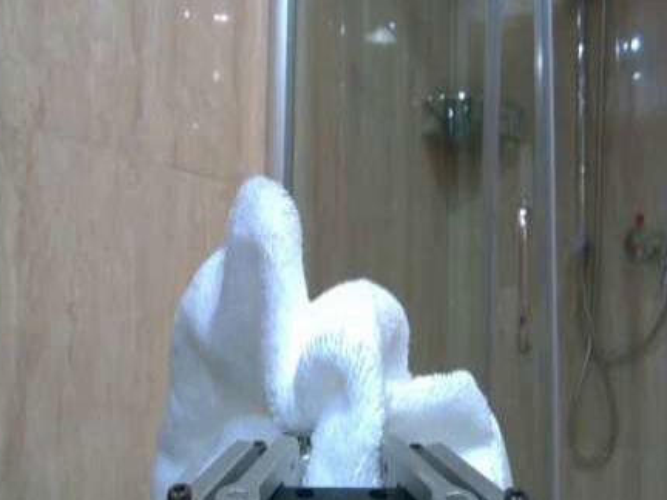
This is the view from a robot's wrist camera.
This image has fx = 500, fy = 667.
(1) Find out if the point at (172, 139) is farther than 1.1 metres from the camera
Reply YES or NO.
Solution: NO.
